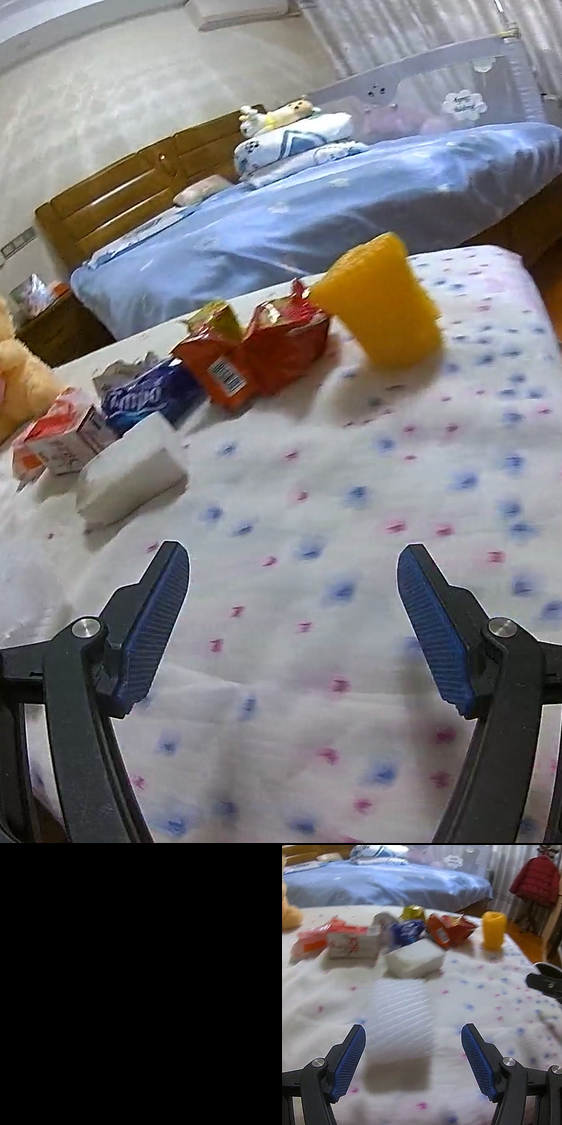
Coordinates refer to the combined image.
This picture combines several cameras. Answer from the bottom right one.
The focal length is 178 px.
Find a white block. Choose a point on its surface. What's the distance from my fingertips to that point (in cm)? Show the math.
Where the fingertips would meet: at (413, 1028), depth ≈ 13.1 cm
White block: at (415, 959), depth ≈ 26.5 cm
Forward = object depth - fingertip depth = 26.5 - 13.1 = 13.4 cm
Right of the fingertips ≈ 0.3 cm
Down from the fingertips ≈ -6.9 cm
Distance = √(forward² + right² + down²) = √(13.4² + 0.3² + (-6.9)²) = 15.1 cm
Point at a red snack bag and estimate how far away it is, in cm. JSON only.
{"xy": [448, 928], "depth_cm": 36.5}
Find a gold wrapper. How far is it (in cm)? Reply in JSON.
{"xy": [414, 911], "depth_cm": 39.5}
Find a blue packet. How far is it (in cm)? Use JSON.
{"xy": [406, 931], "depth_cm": 31.6}
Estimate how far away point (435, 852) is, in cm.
176.9
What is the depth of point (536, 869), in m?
1.43
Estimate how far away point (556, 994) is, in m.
0.19
